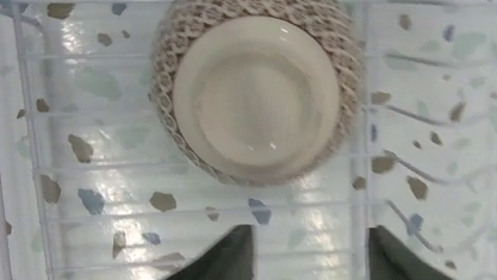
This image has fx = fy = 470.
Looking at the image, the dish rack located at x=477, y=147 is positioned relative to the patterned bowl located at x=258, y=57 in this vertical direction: down.
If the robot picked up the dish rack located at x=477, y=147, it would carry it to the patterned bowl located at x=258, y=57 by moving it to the left in the frame.
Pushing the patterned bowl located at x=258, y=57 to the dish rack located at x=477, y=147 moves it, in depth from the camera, farther
